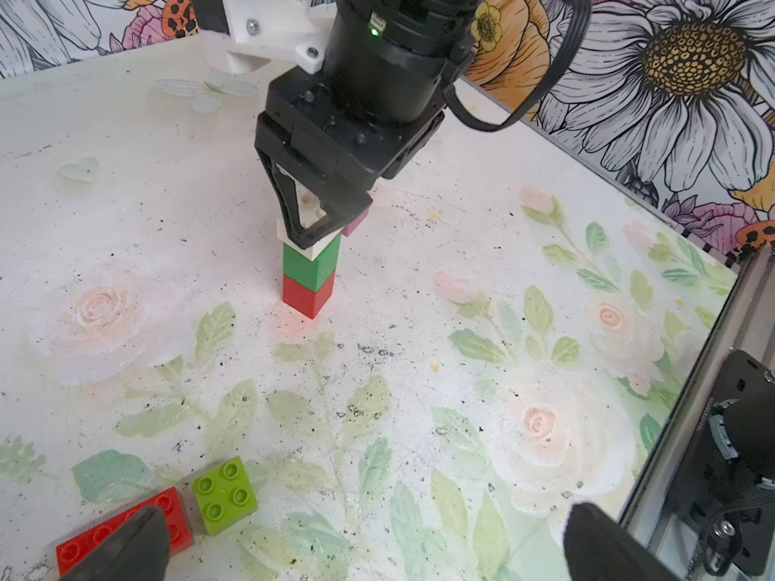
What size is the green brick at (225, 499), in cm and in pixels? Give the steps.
Physical span ≈ 3.3 cm
Edge pixels: (211, 470), (236, 521)
Span in pixels = √((236 − 211)² + (521 − 470)²) = 57 px
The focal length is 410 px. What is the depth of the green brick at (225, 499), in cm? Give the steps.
Distance from the camera = focal length × physical span ÷ span in pixels = 410 × 3.3 ÷ 57 = 23.7 cm
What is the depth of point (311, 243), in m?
0.269
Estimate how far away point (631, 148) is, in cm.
58.5
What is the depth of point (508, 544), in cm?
28.0
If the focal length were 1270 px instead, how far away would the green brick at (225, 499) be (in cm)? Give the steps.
Distance from the camera = focal length × physical span ÷ span in pixels = 1270 × 3.3 ÷ 57 = 73.5 cm
